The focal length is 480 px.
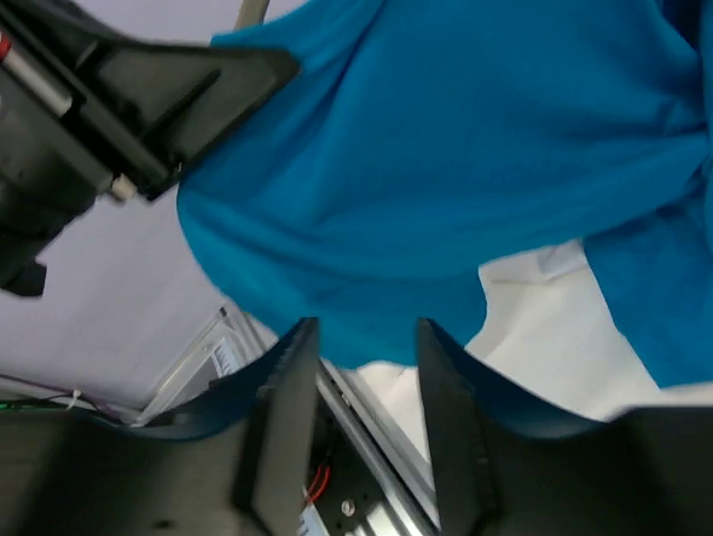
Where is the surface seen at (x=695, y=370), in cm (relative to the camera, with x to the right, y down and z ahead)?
(25.8, 7.8, 34.8)

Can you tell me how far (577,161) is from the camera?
278 mm

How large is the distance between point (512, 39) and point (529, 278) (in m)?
0.275

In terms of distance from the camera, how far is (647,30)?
0.834ft

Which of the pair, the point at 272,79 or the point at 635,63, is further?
the point at 635,63

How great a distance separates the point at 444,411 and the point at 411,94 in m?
0.184

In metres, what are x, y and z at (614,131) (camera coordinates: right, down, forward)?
(0.159, -0.084, 0.285)

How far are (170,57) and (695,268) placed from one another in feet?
1.287

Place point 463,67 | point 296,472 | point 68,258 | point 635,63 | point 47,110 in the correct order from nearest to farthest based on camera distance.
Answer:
point 296,472, point 47,110, point 463,67, point 635,63, point 68,258

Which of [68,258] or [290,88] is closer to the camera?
[290,88]

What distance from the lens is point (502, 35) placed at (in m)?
0.230

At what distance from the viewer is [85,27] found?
202 millimetres

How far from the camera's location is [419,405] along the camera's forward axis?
490 millimetres

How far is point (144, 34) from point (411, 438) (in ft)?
1.672

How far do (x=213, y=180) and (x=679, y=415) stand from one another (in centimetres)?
23.2

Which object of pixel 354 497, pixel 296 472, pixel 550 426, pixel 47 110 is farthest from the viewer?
pixel 354 497

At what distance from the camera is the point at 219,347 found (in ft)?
2.371

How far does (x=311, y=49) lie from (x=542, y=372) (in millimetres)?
346

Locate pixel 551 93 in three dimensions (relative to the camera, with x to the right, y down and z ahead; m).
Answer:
(0.105, -0.093, 0.249)

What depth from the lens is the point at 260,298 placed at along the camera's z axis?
267 mm

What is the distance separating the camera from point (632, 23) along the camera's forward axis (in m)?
0.252

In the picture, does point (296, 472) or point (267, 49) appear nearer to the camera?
point (296, 472)

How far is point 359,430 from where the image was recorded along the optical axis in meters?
0.518
